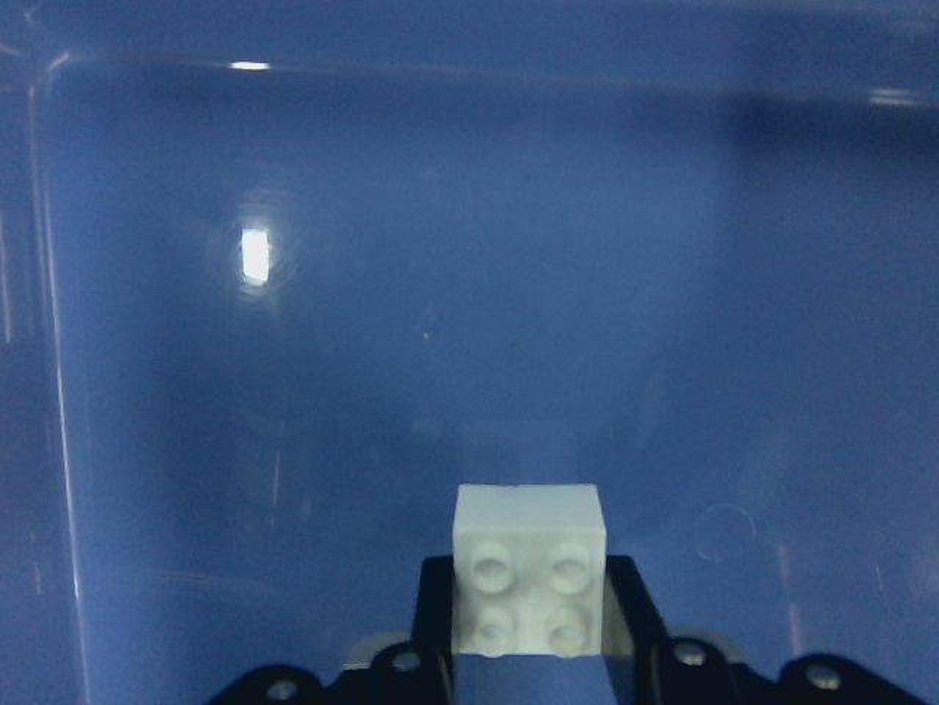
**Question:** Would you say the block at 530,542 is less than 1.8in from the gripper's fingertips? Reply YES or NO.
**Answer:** YES

